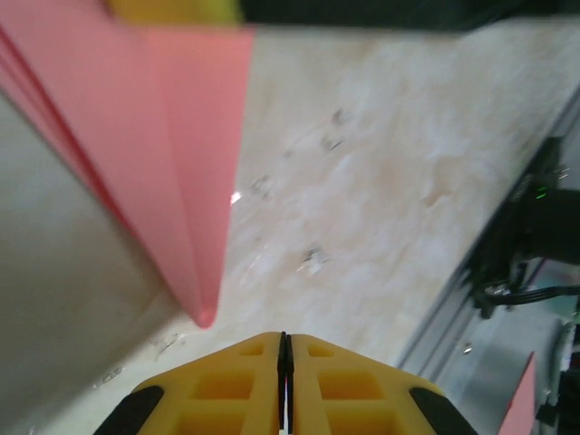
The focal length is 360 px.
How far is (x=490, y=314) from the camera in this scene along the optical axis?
0.297m

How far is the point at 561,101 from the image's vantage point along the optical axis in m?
0.356

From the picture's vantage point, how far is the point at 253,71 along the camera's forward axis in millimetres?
109

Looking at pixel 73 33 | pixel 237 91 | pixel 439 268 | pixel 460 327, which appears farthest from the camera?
pixel 460 327

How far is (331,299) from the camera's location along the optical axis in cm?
15.7

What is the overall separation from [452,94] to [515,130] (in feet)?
0.389

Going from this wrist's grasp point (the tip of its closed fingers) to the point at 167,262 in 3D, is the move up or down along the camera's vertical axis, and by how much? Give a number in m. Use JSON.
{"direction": "up", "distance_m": 0.023}

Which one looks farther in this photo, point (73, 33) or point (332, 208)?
point (332, 208)

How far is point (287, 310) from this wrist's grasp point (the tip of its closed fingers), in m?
0.045

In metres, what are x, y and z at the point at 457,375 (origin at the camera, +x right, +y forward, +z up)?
(0.141, 0.288, -0.127)

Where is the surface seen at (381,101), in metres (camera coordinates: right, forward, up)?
(0.042, 0.155, 0.052)

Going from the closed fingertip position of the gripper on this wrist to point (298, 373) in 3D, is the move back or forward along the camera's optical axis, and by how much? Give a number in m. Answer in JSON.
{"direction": "back", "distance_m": 0.025}

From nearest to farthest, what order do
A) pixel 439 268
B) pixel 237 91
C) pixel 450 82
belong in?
pixel 237 91 < pixel 450 82 < pixel 439 268

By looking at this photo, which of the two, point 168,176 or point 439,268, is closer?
point 168,176

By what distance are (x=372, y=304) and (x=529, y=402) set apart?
0.530 meters

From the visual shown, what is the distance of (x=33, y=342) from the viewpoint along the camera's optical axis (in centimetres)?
8.2

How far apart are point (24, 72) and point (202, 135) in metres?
0.042

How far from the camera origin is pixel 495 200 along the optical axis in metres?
0.277

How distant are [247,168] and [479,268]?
22.5cm

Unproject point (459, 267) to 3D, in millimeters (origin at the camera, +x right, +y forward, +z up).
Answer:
(125, 252, -34)

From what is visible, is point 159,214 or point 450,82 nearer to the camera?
point 159,214

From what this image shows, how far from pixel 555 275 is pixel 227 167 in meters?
0.502

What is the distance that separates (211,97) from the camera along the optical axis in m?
0.101

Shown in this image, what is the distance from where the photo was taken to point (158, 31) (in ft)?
0.289

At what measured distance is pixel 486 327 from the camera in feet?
1.044

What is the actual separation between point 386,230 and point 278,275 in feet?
0.232

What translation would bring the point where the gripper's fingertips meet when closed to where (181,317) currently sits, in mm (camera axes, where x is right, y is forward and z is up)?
(-32, 14, 5)
